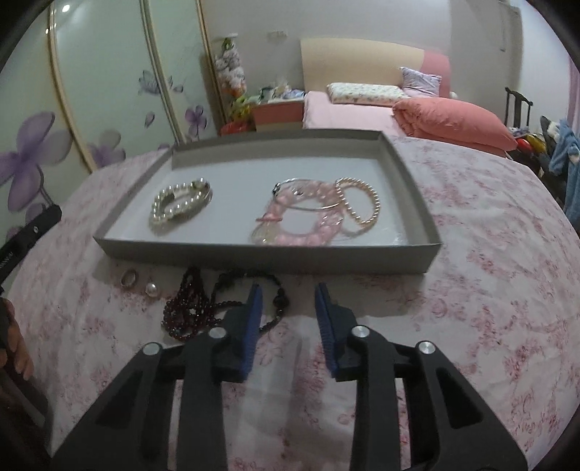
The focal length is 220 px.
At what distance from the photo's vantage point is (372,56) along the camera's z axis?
4.587 feet

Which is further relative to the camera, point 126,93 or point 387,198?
point 126,93

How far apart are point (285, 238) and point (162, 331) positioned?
0.122 m

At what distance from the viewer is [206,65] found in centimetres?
152.6

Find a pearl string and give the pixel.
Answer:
(340, 197)

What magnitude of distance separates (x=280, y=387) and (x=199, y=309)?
0.078 metres

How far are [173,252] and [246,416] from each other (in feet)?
0.425

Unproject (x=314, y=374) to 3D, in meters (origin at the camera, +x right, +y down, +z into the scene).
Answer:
(0.015, 0.081, 0.113)

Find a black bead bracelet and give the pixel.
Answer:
(279, 301)

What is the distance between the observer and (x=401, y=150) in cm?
28.7

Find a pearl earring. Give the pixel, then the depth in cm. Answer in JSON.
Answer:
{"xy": [151, 289], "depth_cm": 15.4}

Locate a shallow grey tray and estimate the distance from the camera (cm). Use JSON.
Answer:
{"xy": [254, 255], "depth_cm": 14.8}

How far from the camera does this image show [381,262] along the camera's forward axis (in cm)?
14.0

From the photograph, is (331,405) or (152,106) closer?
(331,405)

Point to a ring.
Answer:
(129, 278)

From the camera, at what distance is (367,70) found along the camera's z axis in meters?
1.505

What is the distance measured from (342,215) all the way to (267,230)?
0.065m

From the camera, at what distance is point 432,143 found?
1.013ft

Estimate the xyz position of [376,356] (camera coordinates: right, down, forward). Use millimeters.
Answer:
(29, 40, 62)

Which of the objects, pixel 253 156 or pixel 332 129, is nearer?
pixel 332 129

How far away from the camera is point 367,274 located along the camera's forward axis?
0.506ft

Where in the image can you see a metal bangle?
(179, 205)

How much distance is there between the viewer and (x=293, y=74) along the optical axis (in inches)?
66.23
